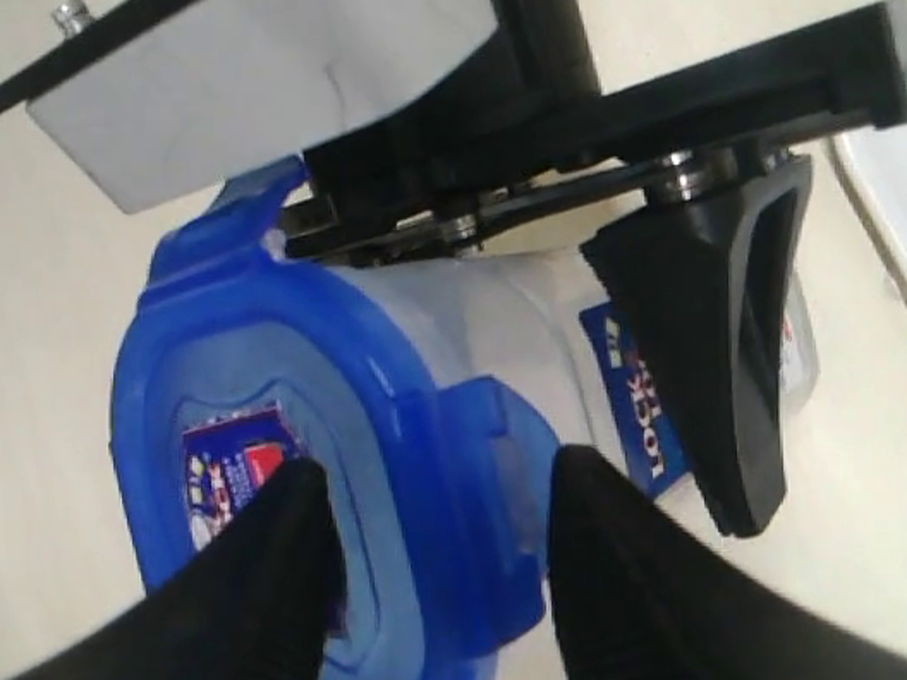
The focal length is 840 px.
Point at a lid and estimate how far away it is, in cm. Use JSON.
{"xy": [256, 363], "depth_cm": 12.9}
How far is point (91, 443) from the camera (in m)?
0.323
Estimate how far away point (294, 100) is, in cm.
10.7
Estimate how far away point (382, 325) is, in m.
0.119
